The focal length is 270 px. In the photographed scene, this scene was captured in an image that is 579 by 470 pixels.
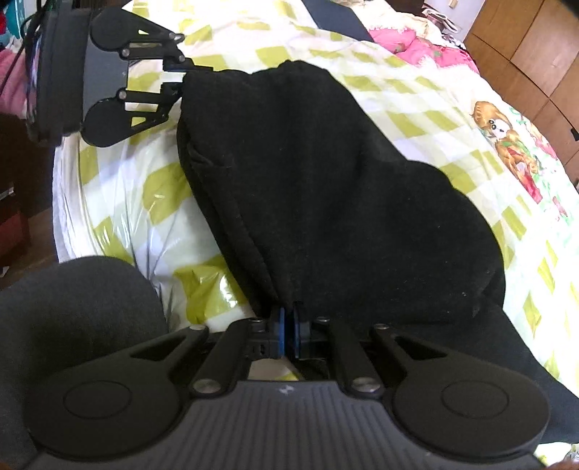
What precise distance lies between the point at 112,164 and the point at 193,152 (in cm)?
14.0

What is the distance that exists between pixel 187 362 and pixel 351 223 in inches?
5.49

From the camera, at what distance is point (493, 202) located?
299 millimetres

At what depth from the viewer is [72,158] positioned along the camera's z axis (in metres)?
0.23

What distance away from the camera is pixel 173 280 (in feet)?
0.65

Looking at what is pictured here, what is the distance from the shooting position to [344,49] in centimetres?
44.2

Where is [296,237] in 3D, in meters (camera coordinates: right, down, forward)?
(0.006, -0.006, 0.167)

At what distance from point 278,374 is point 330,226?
0.330ft

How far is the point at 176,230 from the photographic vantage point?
205 mm

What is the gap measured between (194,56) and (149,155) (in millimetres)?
226

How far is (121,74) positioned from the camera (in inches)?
6.08

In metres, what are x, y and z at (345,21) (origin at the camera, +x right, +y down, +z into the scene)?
(0.159, -0.618, 0.535)

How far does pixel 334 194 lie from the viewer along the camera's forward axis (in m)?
0.19

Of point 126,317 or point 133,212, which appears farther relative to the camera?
point 133,212

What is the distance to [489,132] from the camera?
495mm

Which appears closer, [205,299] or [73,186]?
[205,299]

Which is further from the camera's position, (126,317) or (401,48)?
(401,48)

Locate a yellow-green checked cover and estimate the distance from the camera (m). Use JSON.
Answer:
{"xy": [416, 108], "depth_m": 0.383}
